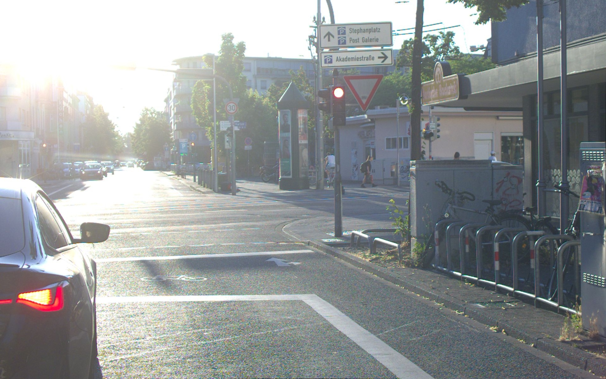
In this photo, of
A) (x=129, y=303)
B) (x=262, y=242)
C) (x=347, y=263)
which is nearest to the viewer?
(x=129, y=303)

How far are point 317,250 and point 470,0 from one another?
17.8 feet

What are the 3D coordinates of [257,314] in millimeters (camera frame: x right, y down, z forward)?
(-447, 1312, 11097)

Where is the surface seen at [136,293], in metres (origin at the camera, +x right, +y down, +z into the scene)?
(-1.97, 1.28, 12.96)

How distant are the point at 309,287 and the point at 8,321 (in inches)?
351

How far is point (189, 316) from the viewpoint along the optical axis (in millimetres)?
10962

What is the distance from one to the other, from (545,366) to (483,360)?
50cm

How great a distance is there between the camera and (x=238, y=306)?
11869 millimetres

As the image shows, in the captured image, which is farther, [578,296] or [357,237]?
[357,237]

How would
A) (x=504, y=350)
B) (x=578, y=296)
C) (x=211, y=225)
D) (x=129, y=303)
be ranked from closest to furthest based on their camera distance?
(x=504, y=350)
(x=578, y=296)
(x=129, y=303)
(x=211, y=225)

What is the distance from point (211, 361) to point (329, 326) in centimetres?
205

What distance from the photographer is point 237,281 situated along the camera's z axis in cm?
1419

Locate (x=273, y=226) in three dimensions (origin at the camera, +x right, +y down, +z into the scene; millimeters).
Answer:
(-659, 976, 26114)

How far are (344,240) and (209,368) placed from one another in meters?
12.5

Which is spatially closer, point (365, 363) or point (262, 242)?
point (365, 363)

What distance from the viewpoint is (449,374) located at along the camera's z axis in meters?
8.00

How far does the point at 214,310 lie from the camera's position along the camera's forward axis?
11407mm

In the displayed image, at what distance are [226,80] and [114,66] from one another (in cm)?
1234

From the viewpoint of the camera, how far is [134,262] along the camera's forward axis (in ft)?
55.3

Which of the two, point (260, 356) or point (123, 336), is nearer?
point (260, 356)

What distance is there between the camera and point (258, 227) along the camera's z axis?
25445 millimetres

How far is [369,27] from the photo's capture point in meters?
22.0

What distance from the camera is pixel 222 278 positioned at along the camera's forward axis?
14654 millimetres
